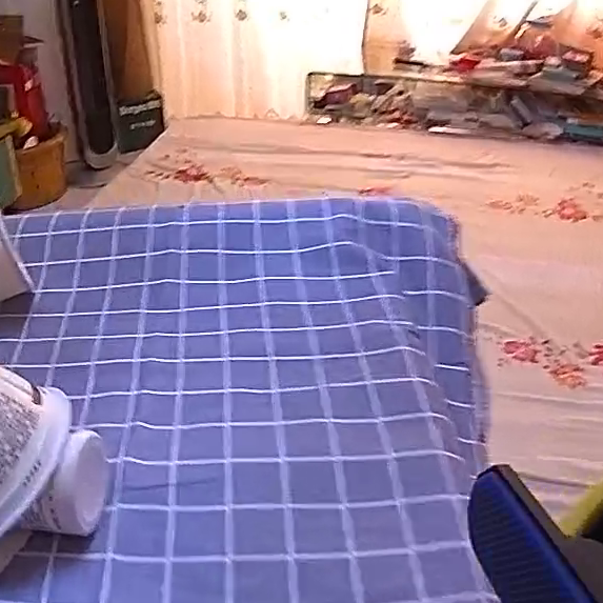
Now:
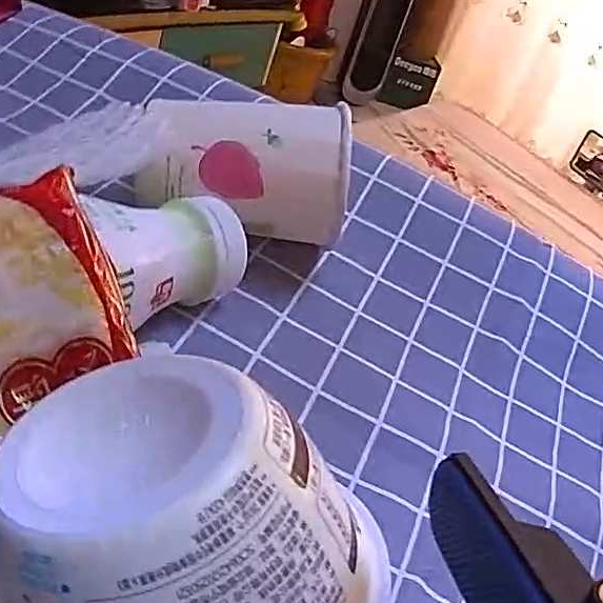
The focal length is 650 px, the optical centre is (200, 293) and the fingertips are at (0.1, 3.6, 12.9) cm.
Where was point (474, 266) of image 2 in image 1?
[133, 249]
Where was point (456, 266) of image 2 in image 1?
[121, 255]
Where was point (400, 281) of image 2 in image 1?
[88, 284]
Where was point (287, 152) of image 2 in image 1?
out of view
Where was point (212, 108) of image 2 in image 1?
out of view
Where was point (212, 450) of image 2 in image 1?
out of view
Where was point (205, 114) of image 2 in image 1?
out of view
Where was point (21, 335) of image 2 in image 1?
out of view
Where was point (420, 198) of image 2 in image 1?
[83, 228]
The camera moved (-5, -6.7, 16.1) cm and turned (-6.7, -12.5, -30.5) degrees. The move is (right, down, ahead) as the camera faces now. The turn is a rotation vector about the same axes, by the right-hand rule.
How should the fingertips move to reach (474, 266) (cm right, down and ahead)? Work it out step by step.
Match in image 1: (133, 249)
Lens distortion: too large to triangulate
Depth ~ 30.2 cm
Right of the camera ~ 13.6 cm
Down from the camera ~ -1.3 cm
From the fingertips = (right, down, depth) - fingertips = (13.6, -1.3, 30.2) - (0.1, 3.6, 12.9) = (13.5, -4.9, 17.3) cm
Between the fingers? no
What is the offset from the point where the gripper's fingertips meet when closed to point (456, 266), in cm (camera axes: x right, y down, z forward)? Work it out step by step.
Match in image 1: (121, 255)
Lens distortion: too large to triangulate
Depth ~ 30.2 cm
Right of the camera ~ 12.6 cm
Down from the camera ~ -1.3 cm
From the fingertips = (right, down, depth) - fingertips = (12.6, -1.3, 30.2) - (0.1, 3.6, 12.9) = (12.5, -4.9, 17.3) cm
Between the fingers? no
